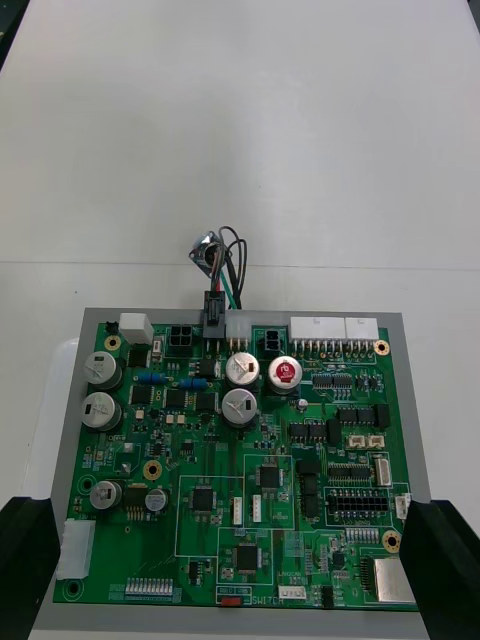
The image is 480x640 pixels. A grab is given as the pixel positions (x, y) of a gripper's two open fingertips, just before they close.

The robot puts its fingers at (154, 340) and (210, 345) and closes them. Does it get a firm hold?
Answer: No

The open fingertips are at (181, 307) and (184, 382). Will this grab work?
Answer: Yes

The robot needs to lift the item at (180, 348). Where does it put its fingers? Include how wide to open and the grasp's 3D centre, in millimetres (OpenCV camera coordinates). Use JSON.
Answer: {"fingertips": [[178, 370], [185, 316]], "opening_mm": 33, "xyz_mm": [-30, 13, 226]}

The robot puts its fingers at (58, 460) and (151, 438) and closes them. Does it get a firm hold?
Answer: No

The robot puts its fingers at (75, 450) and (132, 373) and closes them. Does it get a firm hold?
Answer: No

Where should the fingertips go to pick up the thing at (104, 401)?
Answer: [[65, 410], [144, 415]]

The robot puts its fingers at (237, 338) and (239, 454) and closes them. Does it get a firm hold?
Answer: Yes

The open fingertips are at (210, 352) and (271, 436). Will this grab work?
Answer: Yes

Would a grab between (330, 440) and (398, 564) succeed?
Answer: No

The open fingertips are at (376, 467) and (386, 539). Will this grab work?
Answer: Yes

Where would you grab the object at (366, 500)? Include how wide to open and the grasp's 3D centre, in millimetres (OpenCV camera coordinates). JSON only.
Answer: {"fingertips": [[354, 471], [359, 536]], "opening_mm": 30, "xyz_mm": [61, 91, 194]}

